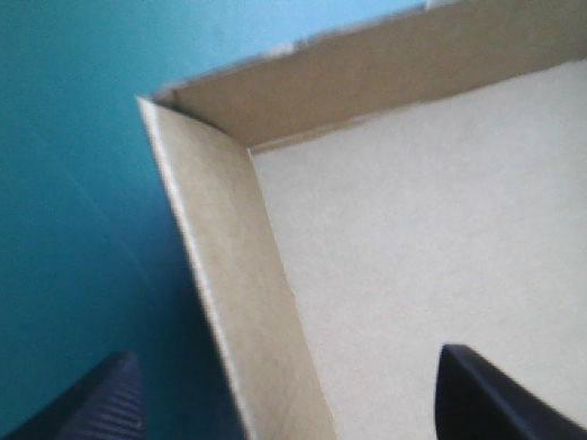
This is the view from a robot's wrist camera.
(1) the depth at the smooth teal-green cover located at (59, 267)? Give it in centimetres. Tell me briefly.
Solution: About 23.4 cm.
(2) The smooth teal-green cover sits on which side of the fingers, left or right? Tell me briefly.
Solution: Left, I think.
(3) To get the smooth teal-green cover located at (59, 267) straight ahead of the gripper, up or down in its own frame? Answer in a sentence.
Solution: Shift down.
